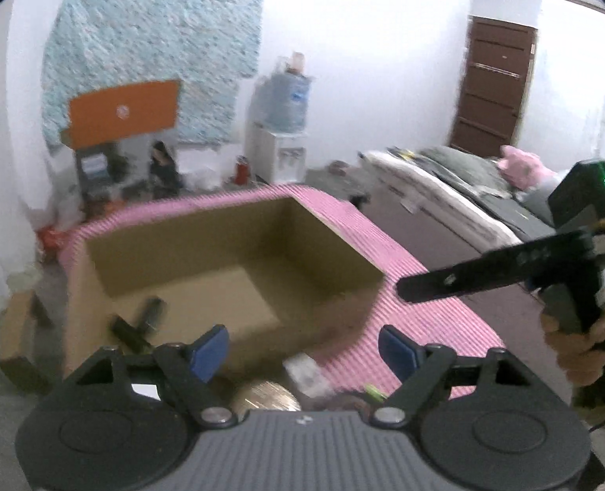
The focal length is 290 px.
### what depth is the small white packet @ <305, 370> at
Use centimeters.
27.3 cm

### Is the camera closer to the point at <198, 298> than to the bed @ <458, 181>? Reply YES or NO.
YES

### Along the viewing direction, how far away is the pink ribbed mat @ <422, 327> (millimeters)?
400 mm

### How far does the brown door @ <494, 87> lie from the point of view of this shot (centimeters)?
224.4 cm

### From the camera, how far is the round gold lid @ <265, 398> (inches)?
9.6 in

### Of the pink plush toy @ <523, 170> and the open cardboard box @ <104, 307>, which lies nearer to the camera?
the open cardboard box

